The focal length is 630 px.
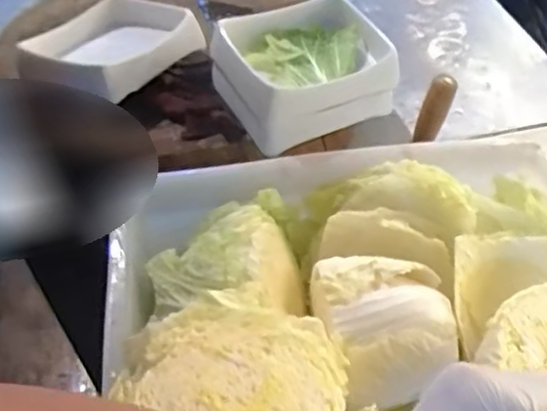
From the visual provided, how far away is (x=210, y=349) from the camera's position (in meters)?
0.428

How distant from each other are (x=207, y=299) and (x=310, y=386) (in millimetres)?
96

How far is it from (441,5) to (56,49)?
663 millimetres

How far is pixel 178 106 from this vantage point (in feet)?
2.134

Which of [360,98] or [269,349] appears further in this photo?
[360,98]

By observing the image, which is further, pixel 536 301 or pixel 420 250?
pixel 420 250

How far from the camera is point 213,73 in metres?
0.662

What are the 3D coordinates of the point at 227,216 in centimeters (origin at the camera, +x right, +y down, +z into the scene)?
(-3.6, 0.9, 54.0)

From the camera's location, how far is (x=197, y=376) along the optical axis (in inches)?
16.30

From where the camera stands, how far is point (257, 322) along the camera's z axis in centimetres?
44.8

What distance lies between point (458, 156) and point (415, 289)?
0.531ft

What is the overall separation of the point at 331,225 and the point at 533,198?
19.2cm

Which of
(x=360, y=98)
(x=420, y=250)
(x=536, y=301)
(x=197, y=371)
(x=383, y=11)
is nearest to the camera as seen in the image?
(x=197, y=371)

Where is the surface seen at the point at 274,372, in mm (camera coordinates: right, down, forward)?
(3, 109, 415)

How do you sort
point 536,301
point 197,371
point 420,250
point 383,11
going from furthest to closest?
point 383,11
point 420,250
point 536,301
point 197,371

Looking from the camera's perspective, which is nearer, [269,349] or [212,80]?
[269,349]

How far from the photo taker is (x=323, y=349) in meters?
0.441

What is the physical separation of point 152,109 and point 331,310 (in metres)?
0.294

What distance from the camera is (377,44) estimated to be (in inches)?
25.89

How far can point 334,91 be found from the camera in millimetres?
591

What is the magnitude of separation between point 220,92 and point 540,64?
51.4 centimetres

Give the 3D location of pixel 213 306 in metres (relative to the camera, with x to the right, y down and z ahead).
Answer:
(-0.039, 0.070, 0.449)

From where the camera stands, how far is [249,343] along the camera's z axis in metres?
0.432
